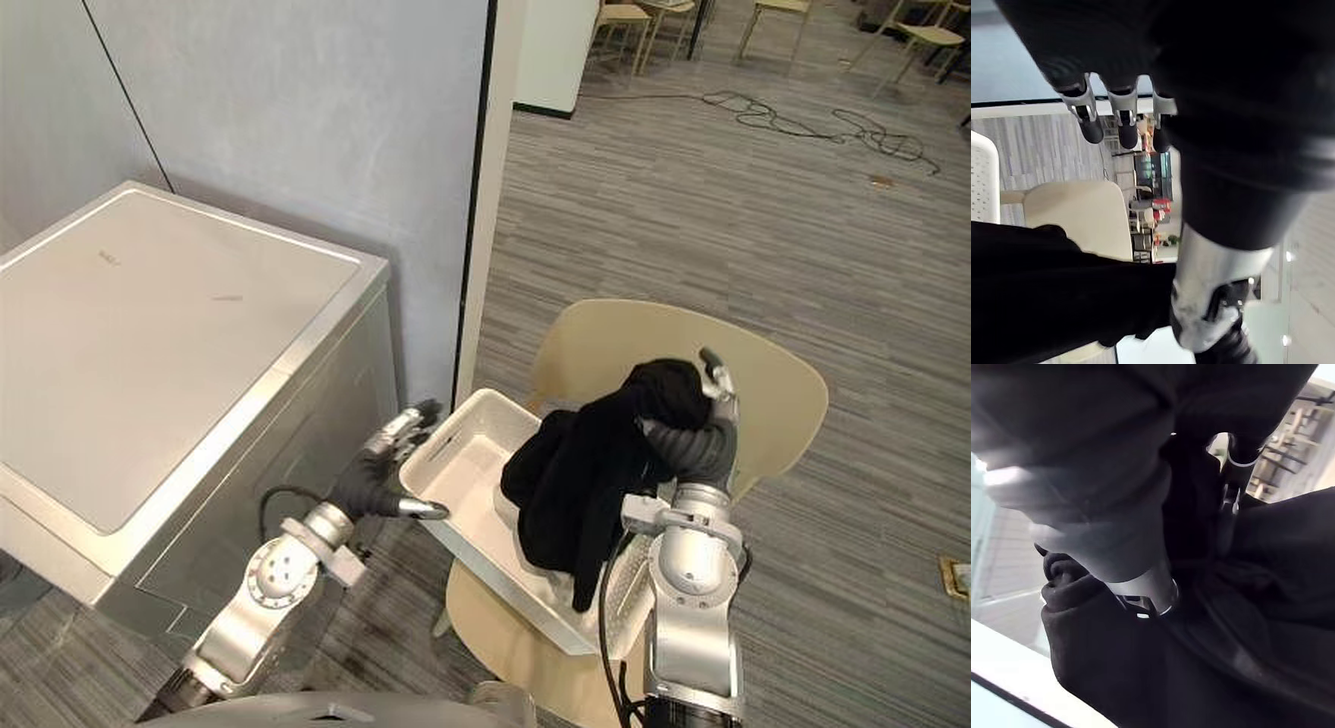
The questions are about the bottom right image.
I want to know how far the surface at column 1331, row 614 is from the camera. 0.099 metres
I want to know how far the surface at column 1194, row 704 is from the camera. 0.084 metres
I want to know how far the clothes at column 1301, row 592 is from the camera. 0.102 metres
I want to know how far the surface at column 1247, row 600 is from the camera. 0.100 metres
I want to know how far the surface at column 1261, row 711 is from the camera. 0.085 metres
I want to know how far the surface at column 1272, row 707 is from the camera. 0.085 metres
